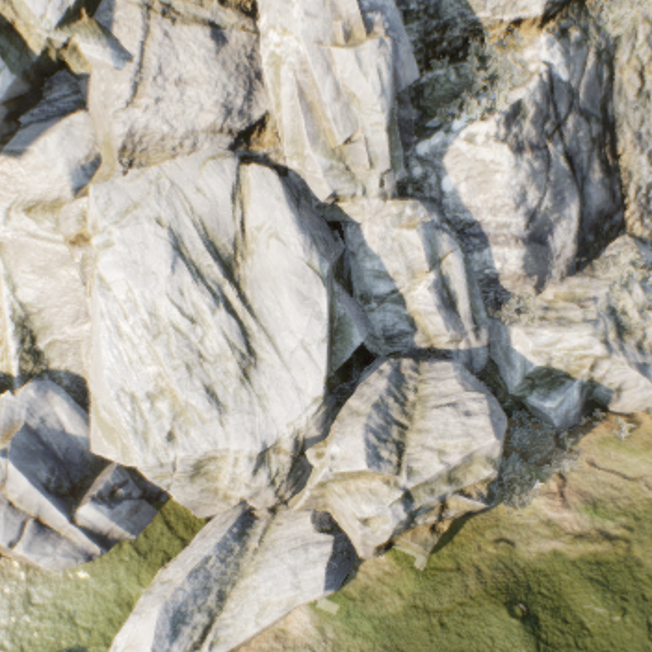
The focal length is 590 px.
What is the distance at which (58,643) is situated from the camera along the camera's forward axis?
35.3ft

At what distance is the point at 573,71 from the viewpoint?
12.7 meters

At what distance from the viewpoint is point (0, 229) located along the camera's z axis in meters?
11.8

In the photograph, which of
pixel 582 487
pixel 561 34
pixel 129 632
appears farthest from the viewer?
pixel 561 34

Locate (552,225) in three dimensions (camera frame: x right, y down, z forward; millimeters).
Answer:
(4665, -1968, 12776)

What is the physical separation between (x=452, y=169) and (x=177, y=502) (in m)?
8.91

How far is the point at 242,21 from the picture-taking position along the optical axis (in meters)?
11.8

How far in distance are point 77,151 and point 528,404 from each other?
10.2 meters

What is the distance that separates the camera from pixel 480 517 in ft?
37.5

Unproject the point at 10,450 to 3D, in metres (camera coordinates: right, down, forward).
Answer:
(-6.11, 2.45, 11.11)

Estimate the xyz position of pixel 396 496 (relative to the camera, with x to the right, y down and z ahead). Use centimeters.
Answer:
(119, 297, 991)

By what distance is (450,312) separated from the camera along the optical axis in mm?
12130

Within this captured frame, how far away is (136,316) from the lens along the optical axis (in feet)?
36.1

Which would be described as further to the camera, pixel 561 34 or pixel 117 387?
pixel 561 34

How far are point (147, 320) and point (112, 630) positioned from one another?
6.10m

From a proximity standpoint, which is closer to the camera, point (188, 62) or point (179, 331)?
point (179, 331)

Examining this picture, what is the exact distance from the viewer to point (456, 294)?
1218cm

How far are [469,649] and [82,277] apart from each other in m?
10.1

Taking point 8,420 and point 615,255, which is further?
point 615,255

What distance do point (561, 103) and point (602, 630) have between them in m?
9.97

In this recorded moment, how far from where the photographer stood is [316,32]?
1062cm

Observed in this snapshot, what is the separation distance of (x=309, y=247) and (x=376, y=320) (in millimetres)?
2074

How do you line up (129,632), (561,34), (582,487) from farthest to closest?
(561,34)
(582,487)
(129,632)
